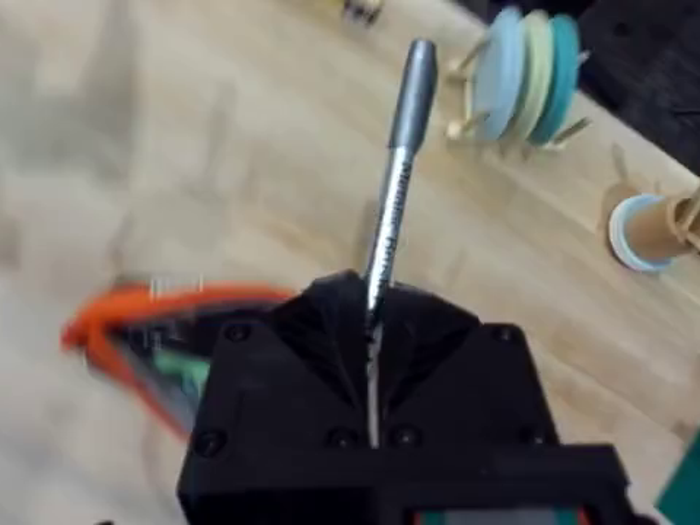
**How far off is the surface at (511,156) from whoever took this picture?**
537mm.

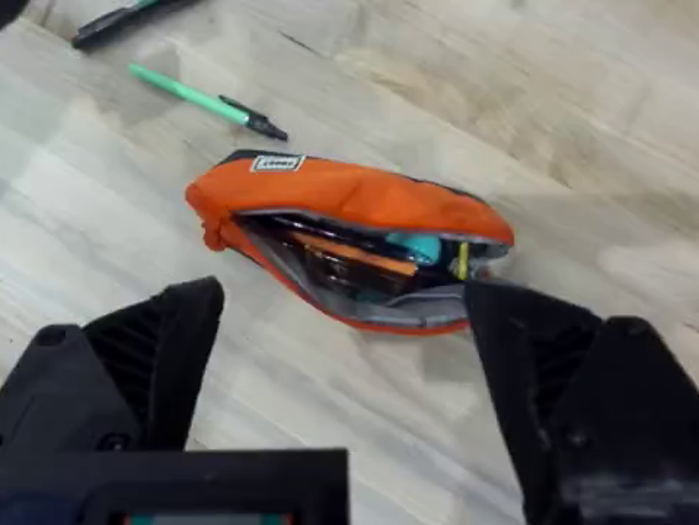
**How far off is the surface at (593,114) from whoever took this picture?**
383mm.

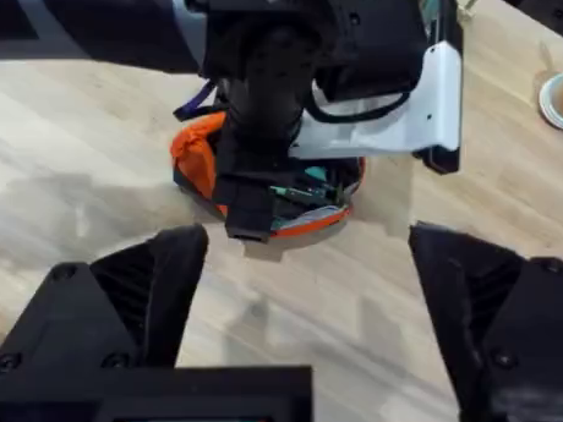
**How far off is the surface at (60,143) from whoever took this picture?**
531mm.

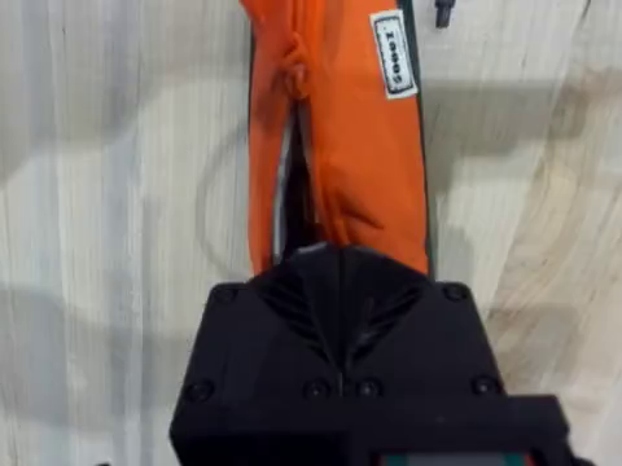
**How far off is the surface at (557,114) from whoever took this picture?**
247mm.

